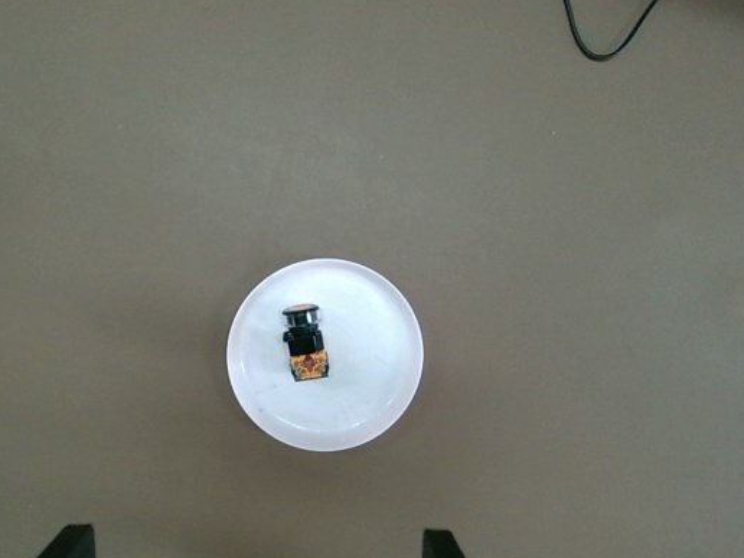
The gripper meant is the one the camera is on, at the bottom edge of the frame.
- finger alignment to the plate @ (372,336): Right by 83 millimeters, up by 19 millimeters
- lens-to-plate @ (372,336) distance: 534 millimeters
